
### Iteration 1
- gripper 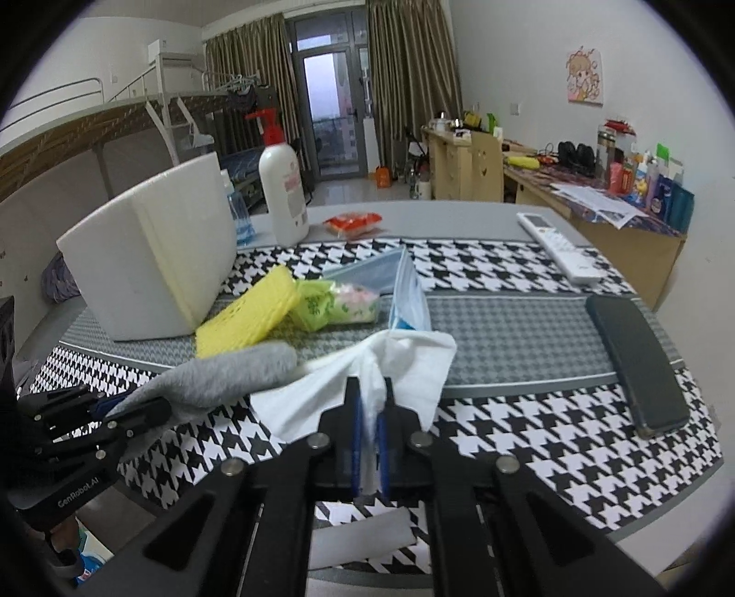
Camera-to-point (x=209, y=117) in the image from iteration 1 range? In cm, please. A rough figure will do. about 281 cm

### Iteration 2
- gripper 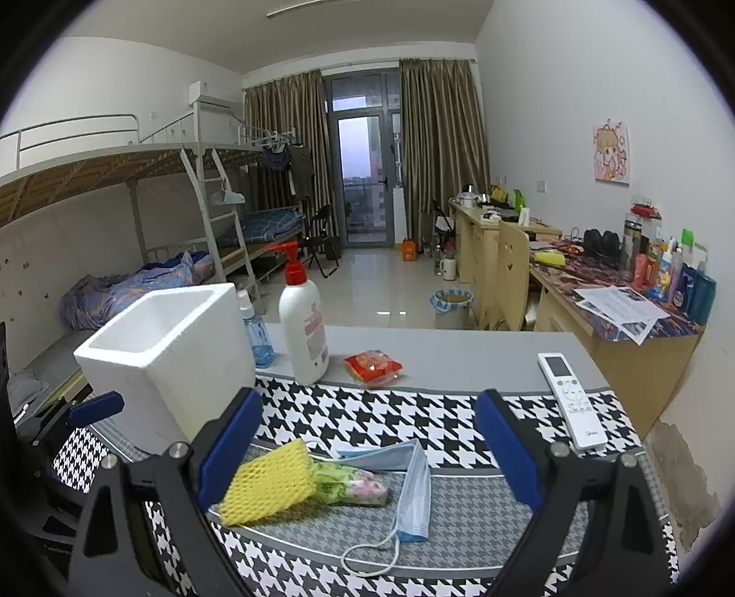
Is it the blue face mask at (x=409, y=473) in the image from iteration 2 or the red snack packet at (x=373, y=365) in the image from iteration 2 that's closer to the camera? the blue face mask
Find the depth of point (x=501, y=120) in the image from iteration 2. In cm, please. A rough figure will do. about 224 cm
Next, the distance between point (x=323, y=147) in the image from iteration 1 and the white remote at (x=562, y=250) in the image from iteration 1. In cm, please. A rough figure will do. about 397 cm
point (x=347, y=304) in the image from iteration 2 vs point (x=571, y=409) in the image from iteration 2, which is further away point (x=347, y=304) in the image from iteration 2
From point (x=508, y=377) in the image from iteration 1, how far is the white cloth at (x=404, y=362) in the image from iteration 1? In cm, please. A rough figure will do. about 10 cm
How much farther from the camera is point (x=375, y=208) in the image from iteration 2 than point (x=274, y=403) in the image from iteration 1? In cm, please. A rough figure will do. 366 cm
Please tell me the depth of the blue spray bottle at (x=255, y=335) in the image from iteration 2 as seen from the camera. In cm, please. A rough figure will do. about 42 cm
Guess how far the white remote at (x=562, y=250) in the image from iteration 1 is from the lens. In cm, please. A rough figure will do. about 29 cm
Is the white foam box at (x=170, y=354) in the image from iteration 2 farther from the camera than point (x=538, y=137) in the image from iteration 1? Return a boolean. false
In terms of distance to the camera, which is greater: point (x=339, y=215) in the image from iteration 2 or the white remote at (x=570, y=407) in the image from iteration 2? point (x=339, y=215) in the image from iteration 2
